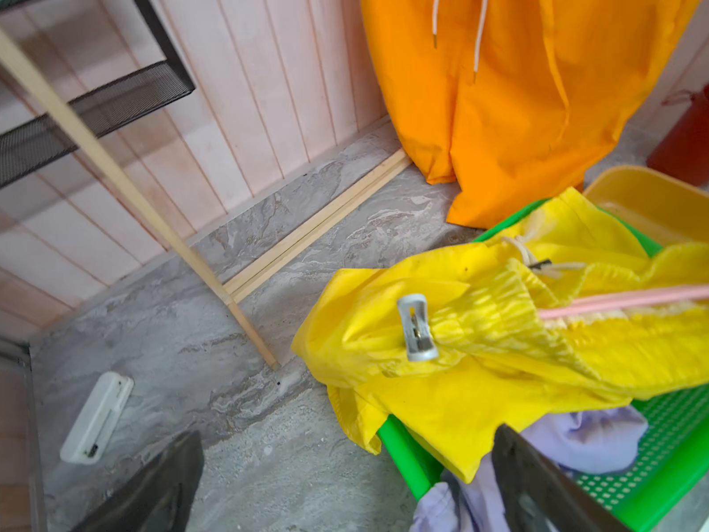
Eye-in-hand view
> In 3D, how far are the fingertips from the green basket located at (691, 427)? (in cm) Return JSON.
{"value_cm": 36}
